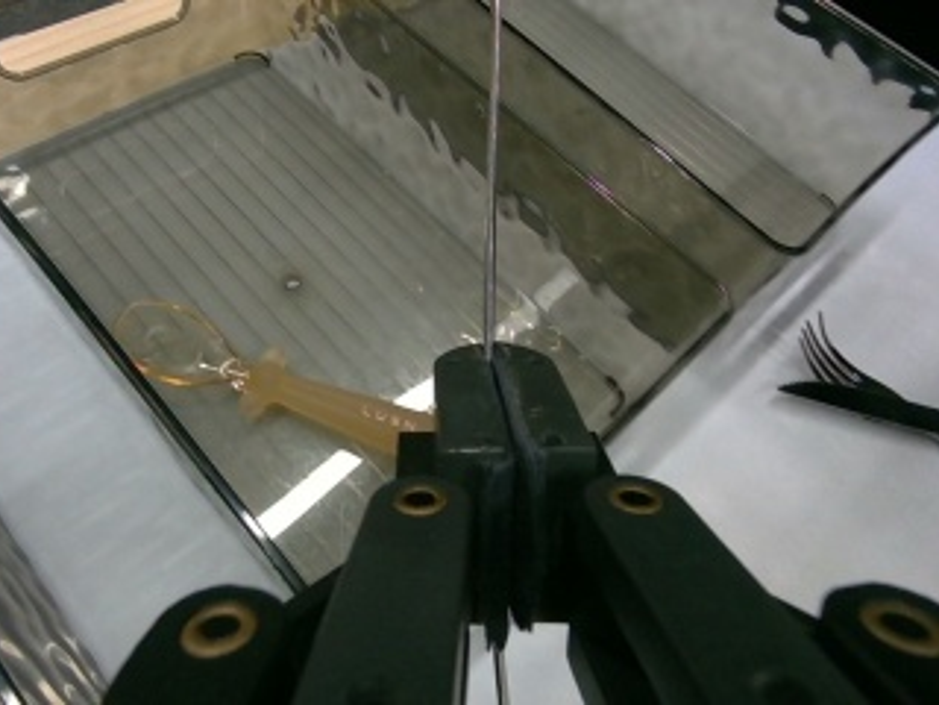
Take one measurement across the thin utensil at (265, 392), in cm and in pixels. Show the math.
True size: about 2.5 cm
Edge pixels: (255, 417), (282, 355)
Size in the image = sqrt((282 - 255)^2 + (417 - 355)^2) = 68 px
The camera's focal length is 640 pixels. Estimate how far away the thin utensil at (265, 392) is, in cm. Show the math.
Distance = focal length * true size / size in the image = 640 * 2.5 / 68 = 23.5 cm
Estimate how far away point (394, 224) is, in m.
0.28
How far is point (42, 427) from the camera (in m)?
0.22
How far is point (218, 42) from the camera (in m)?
0.31
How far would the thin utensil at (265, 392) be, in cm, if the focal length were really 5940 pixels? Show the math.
Distance = focal length * true size / size in the image = 5940 * 2.5 / 68 = 218.4 cm
